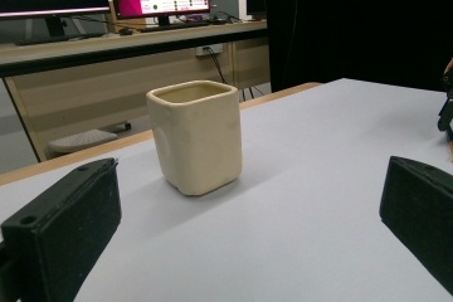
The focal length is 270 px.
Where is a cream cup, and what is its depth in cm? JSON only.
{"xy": [196, 135], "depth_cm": 26.4}
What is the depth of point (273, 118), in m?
0.499
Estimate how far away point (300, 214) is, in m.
0.262
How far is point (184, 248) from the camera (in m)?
0.236
